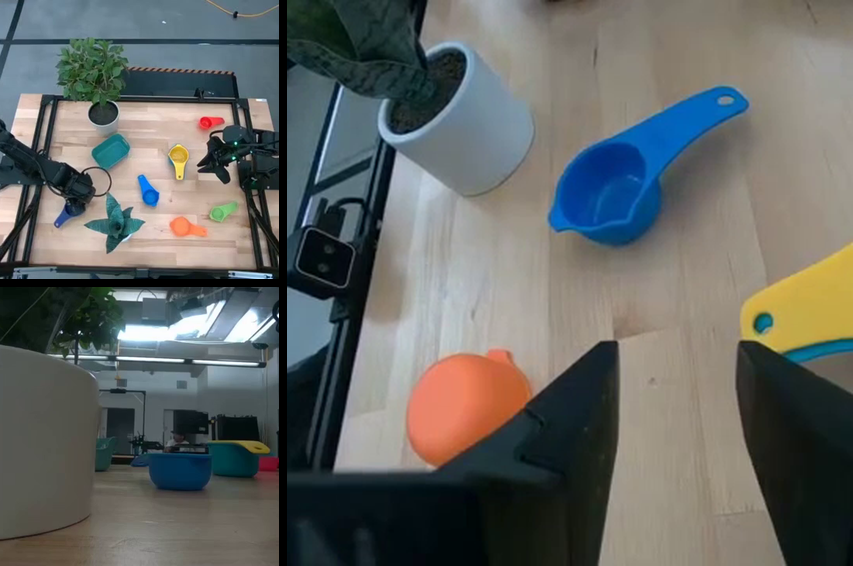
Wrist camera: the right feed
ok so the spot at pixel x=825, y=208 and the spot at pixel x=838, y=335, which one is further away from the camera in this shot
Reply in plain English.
The spot at pixel x=825, y=208 is more distant.
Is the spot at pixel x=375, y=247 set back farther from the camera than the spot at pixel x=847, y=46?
yes
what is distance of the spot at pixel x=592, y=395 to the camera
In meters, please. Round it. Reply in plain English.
It's 0.08 metres away.
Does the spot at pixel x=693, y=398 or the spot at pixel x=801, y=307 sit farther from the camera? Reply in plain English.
The spot at pixel x=693, y=398, by depth.
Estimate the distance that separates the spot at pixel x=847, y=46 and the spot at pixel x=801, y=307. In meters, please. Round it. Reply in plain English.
Roughly 0.20 metres in a straight line.
